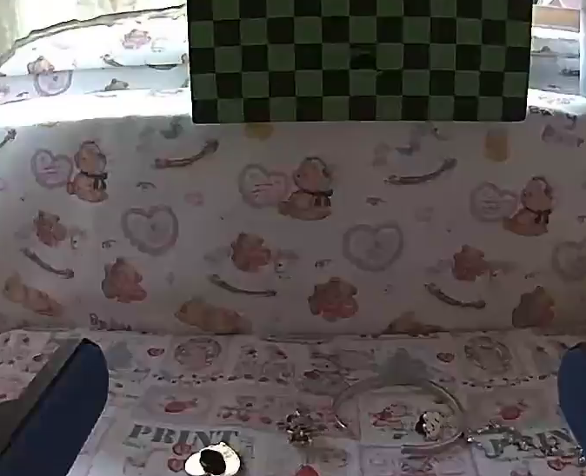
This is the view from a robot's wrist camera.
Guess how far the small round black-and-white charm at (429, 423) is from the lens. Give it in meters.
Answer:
0.251 meters.
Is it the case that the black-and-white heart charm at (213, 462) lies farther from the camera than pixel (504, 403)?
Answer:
No.
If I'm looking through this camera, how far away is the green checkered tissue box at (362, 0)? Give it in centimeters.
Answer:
23.2 centimeters.
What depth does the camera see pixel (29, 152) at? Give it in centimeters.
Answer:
29.7 centimeters.
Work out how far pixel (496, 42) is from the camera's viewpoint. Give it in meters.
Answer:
0.237 meters.
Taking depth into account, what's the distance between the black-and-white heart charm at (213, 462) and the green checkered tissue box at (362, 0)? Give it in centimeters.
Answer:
22.3 centimeters.
